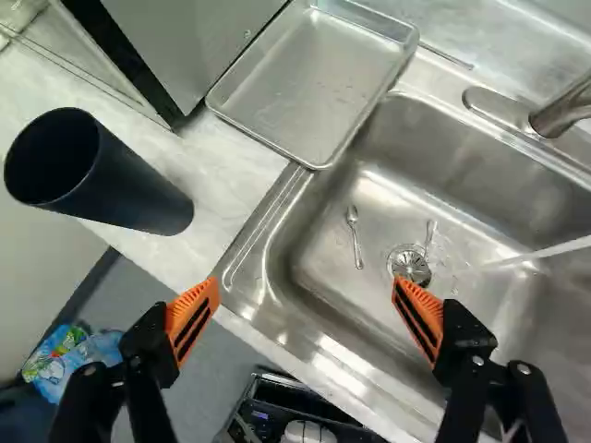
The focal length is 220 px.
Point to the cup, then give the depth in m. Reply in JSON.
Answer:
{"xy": [137, 183], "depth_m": 0.198}

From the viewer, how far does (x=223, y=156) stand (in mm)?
332

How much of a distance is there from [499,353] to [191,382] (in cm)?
110.6

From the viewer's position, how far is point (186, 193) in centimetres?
32.1

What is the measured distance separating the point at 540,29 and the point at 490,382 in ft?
1.578

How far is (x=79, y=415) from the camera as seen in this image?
79 millimetres

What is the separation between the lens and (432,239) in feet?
1.636

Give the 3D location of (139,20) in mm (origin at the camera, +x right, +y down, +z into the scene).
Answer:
(-169, -215, 212)

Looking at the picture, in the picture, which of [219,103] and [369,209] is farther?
[369,209]

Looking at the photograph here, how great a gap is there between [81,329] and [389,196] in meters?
1.479

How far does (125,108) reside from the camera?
1.145ft

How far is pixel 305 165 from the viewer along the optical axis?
0.312 m

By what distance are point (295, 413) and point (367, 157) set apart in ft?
2.668

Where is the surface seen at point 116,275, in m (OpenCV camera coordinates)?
(-0.917, 0.219, 1.046)

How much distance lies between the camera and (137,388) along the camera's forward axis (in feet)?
0.293

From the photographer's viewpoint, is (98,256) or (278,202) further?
(98,256)

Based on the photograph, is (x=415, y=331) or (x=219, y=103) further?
(x=219, y=103)

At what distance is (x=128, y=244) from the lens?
1.020ft
